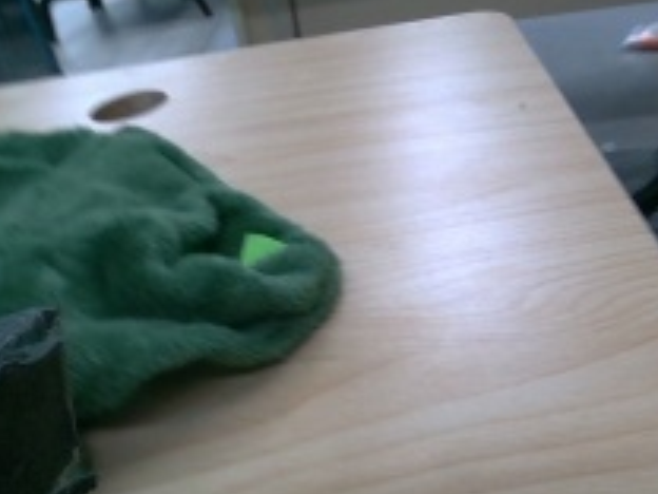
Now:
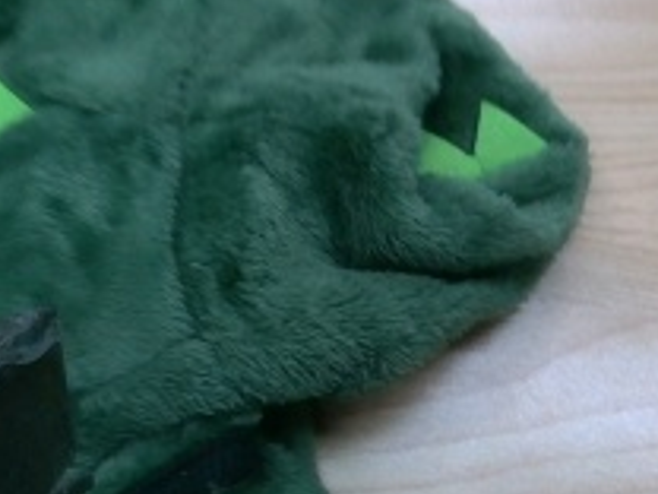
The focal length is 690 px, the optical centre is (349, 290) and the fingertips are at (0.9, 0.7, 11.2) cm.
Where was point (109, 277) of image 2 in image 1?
out of view
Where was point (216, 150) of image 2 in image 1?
[22, 260]
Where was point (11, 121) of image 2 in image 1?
out of view
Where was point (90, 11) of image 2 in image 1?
out of view
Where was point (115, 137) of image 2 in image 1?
out of view
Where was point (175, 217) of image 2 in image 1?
out of view
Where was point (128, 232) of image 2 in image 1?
out of view
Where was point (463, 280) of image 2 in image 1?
[206, 322]
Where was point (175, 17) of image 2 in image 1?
[18, 203]
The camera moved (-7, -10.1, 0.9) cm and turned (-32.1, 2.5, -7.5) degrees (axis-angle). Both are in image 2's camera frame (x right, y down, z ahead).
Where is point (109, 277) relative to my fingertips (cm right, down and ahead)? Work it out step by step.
Same point in image 1: out of view, so can't triangulate
Depth ≈ 14.8 cm
Right of the camera = (x - centre x) × depth / focal length = (109 - 349) × 14.8 / 690 = -5.1 cm
Down from the camera = (y - centre y) × depth / focal length = (277 - 290) × 14.8 / 690 = -0.3 cm
From the fingertips = (right, down, depth) - fingertips = (-5.1, -0.3, 14.8) - (0.9, 0.7, 11.2) = (-6.0, -1.0, 3.6) cm
Between the fingers? no
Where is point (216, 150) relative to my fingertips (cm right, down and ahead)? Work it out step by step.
Same point in image 1: (22, 260)
Lens distortion: small
With the camera's turn undone = (22, 260) rotated by (32.1, -2.5, 7.5) degrees = (-62, -255)
Disparity in y = -255 - 150 = -405 px
Pixels from centre = -255 - 290 = -545 px
Depth = (focal length × move down - pixels from centre × move ahead) / disparity = (690 × (-10.1) - (-545) × 0.9) / (-405) = (-6969 - (-490.5)) / (-405) = -6478.5 / (-405) = 16.0 cm
Right of the camera = (x - centre x) × depth / focal length = (216 - 349) × 16.0 / 690 = -3.1 cm
Down from the camera = (y - centre y) × depth / focal length = (150 - 290) × 16.0 / 690 = -3.2 cm
From the fingertips = (right, down, depth) - fingertips = (-3.1, -3.2, 16.0) - (0.9, 0.7, 11.2) = (-4.0, -3.9, 4.8) cm
Between the fingers? no
